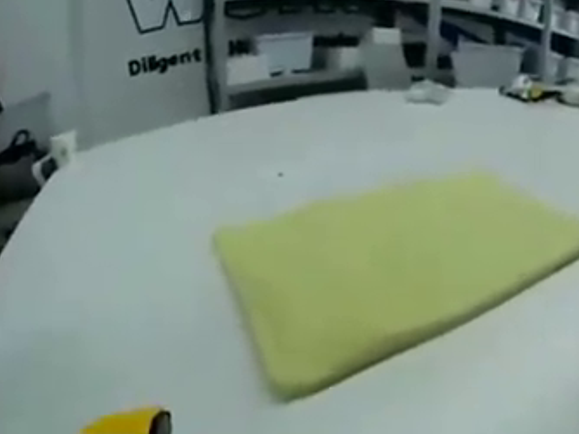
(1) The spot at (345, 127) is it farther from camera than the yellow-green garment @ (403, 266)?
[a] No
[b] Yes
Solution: b
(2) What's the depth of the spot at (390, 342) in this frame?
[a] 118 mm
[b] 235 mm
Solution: b
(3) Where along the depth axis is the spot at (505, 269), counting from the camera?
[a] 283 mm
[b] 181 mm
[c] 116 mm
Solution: a
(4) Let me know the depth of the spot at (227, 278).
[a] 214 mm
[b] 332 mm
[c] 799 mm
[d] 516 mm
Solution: b
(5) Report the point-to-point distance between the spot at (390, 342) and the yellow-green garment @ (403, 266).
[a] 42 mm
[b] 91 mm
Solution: b
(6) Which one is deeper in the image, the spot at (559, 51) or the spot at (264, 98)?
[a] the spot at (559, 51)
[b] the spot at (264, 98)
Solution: a
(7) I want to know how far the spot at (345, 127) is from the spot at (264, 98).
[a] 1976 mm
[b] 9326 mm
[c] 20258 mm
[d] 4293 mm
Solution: a
